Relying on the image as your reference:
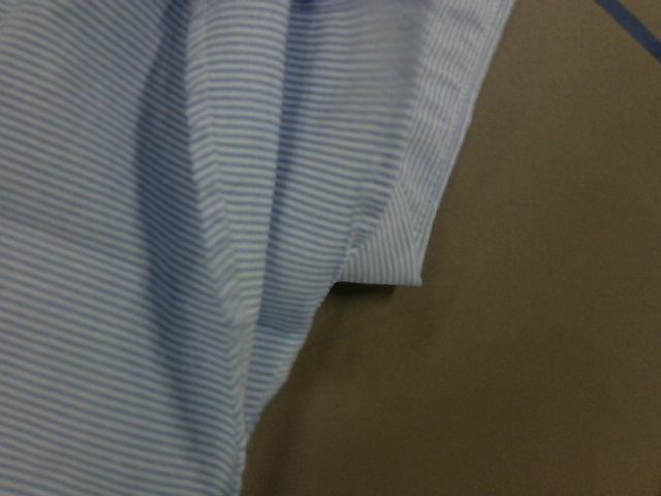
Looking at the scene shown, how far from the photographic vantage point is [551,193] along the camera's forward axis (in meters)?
0.22

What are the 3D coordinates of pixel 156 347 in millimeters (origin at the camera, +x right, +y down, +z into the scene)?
(-55, 32, 151)

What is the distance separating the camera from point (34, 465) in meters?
0.13

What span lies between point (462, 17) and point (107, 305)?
6.95 inches

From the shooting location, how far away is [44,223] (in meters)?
0.14

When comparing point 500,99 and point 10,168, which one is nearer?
point 10,168

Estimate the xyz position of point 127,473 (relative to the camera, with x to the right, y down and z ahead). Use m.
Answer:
(-0.062, 0.069, 0.145)

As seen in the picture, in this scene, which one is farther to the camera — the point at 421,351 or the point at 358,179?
the point at 421,351

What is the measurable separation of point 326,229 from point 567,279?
0.432 ft

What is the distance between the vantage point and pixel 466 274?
205mm

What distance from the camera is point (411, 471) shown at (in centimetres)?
19.5

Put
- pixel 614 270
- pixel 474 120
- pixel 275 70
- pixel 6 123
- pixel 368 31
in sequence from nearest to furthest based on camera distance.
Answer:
pixel 6 123, pixel 275 70, pixel 368 31, pixel 474 120, pixel 614 270

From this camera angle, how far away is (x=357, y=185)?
169 millimetres

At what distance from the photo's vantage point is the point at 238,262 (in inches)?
6.05

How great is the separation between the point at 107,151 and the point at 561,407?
0.22m

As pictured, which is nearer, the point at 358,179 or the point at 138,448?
the point at 138,448

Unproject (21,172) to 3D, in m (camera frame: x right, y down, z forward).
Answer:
(-0.085, -0.020, 0.131)

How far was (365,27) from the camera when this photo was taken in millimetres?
177

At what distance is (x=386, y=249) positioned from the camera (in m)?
0.18

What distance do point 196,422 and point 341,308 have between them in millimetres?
65

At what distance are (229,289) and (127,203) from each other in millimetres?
41

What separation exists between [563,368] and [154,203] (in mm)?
196

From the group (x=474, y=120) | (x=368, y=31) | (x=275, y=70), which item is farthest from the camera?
(x=474, y=120)
